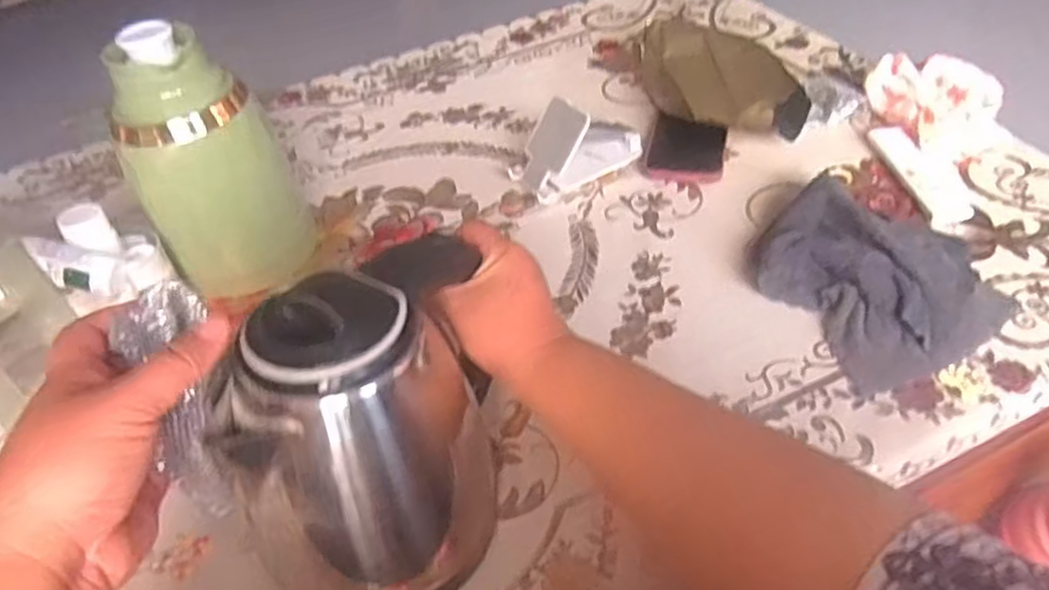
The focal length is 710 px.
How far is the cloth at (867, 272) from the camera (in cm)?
58.6
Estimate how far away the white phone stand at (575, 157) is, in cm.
74.0
